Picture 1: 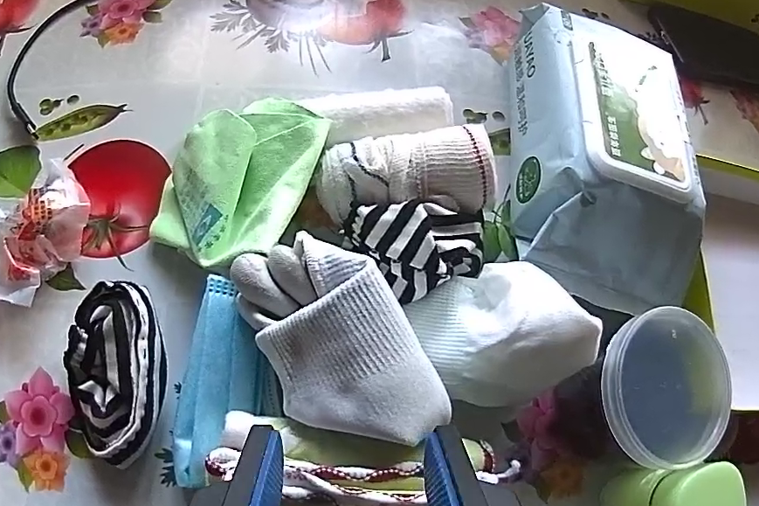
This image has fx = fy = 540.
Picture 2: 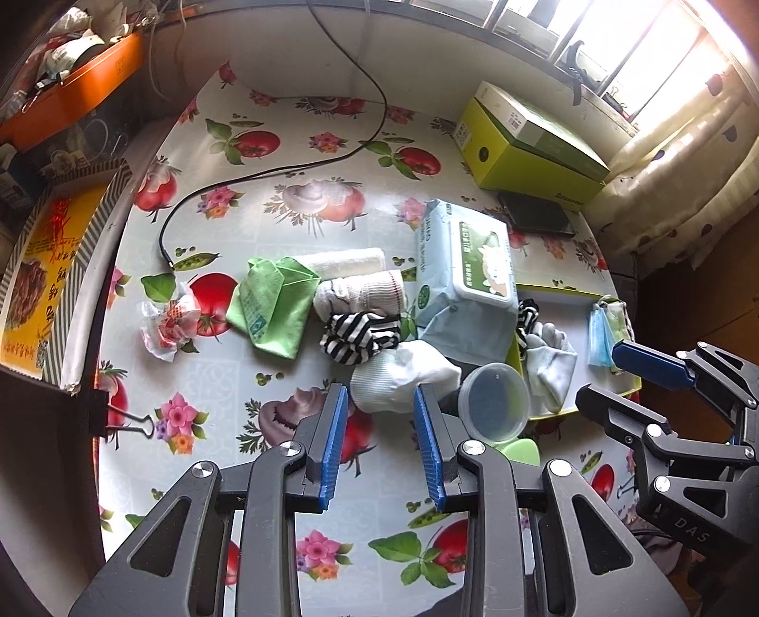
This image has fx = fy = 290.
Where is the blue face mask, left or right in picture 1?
left
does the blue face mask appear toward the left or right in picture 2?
right
